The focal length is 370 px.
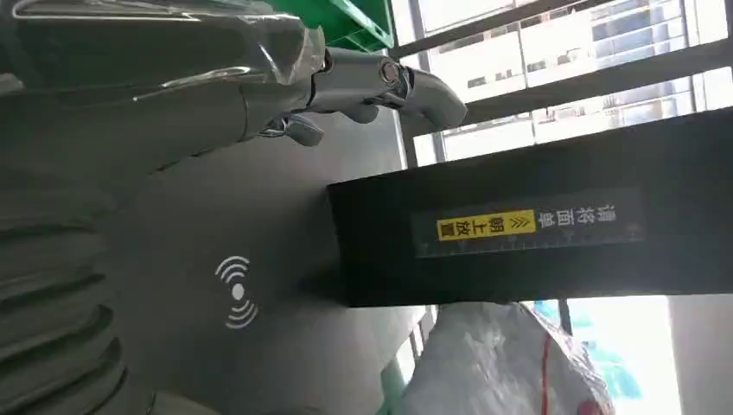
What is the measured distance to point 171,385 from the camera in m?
0.221

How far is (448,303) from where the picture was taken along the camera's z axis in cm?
38.4
